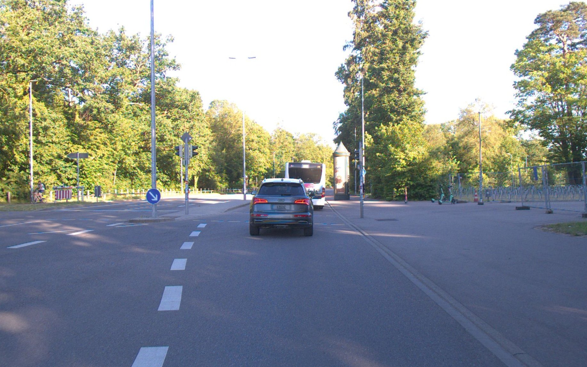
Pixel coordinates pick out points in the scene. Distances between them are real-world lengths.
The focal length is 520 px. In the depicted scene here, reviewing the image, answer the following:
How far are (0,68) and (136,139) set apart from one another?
3625cm

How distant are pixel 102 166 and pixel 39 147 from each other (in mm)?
8446

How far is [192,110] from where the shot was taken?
79101mm

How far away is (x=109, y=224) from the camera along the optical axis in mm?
17458

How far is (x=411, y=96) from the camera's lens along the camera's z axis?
63613 millimetres

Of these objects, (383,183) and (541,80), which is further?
(541,80)

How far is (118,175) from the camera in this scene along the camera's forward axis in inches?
2635

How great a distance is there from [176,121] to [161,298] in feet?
217

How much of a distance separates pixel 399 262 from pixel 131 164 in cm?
5928

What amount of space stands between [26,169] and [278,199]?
4116cm

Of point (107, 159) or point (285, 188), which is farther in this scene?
point (107, 159)

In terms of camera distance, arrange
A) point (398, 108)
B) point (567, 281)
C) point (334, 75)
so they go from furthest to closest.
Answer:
point (334, 75) > point (398, 108) > point (567, 281)

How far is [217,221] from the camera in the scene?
19.5 m

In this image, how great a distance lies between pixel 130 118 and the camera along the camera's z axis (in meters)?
75.3

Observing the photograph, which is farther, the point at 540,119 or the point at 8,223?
the point at 540,119

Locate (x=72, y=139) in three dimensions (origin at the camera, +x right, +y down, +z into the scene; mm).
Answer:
(-24769, -4655, 58280)

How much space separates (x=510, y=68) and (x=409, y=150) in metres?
27.0

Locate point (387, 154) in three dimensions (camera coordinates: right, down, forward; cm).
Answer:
(878, -257, 4832)

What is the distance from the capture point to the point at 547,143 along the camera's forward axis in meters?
63.8

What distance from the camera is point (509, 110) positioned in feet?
226

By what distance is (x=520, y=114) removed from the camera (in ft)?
227

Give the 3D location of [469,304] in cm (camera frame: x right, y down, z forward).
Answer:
(219, 143, 642)

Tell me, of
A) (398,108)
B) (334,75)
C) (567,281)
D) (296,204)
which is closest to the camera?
(567,281)
